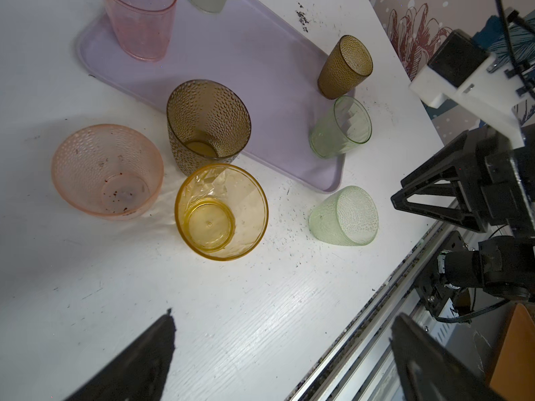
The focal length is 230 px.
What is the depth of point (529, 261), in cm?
33.0
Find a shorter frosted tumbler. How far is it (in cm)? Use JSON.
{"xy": [325, 138], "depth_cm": 34.3}
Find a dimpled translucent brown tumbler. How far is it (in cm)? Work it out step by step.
Position in the image: (347, 68)
Opposite edges: (327, 58), (361, 81)
Size in pixels = √((361 − 327)² + (81 − 58)²) = 41 px
Real size ≈ 6.7 cm
Depth = focal length × real size / size in pixels = 230 × 6.7 / 41 = 37.6 cm
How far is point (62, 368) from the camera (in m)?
0.197
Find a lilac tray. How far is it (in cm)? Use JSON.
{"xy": [238, 47], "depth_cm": 36.7}
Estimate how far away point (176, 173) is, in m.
0.279
